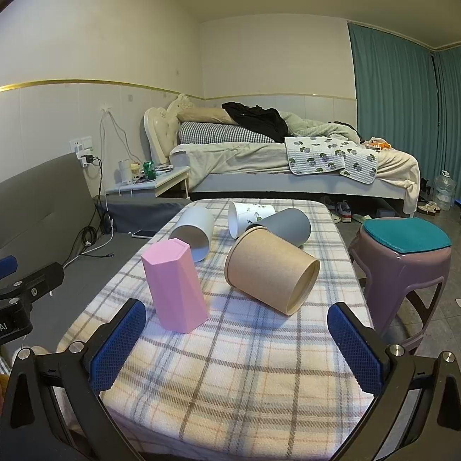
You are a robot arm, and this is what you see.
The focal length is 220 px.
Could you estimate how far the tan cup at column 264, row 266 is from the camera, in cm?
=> Its depth is about 23.5 cm.
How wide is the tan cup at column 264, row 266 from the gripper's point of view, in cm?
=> I'd say 7.5 cm.
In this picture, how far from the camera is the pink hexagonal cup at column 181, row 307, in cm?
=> Approximately 22.1 cm.
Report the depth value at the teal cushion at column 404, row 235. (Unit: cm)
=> The depth is 47.1 cm.
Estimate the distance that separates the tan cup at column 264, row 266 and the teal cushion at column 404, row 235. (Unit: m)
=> Estimated: 0.489 m.
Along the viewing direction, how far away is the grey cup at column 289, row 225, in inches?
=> Approximately 13.2 in.
